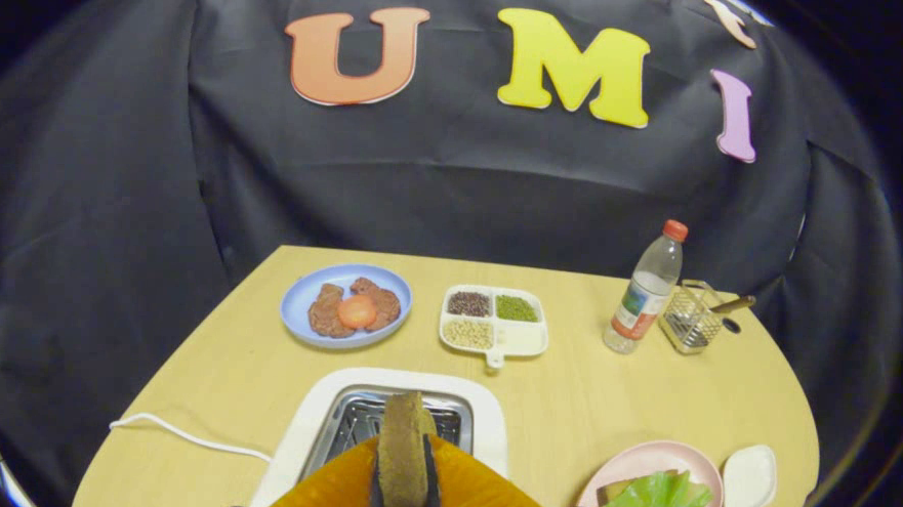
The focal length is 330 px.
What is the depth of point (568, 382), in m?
0.396
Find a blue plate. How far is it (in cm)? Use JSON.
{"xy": [296, 302], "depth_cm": 50.2}
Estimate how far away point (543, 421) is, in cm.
34.4
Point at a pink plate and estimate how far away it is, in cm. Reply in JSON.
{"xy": [647, 456], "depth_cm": 26.4}
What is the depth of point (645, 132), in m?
0.528
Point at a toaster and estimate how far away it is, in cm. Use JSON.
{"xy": [486, 410], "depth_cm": 17.5}
